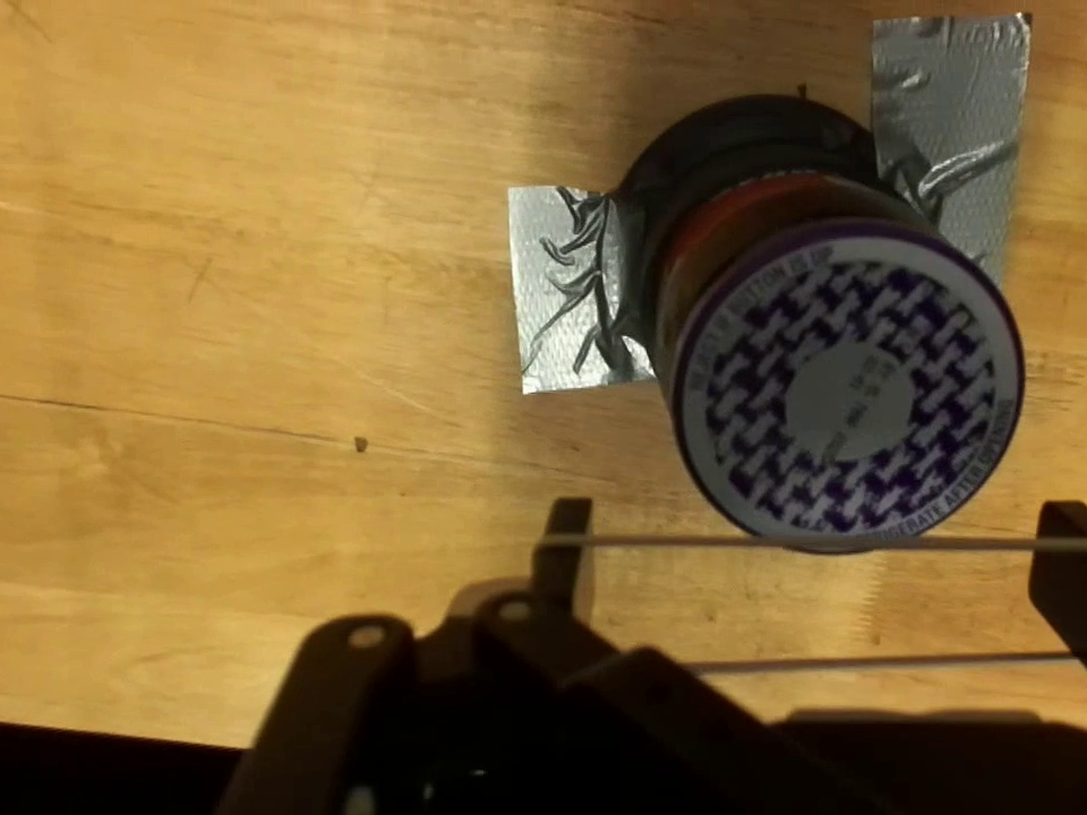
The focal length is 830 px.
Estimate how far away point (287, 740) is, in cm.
8.9
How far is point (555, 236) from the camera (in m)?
0.277
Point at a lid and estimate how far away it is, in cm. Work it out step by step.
Pixel: (849, 375)
Endpoints: (673, 376), (1023, 376)
Size in the image = 1023 − 673 = 350 px
True size ≈ 6.5 cm
Depth = focal length × true size / size in the image = 830 × 6.5 / 350 = 15.4 cm
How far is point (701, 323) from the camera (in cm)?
15.3
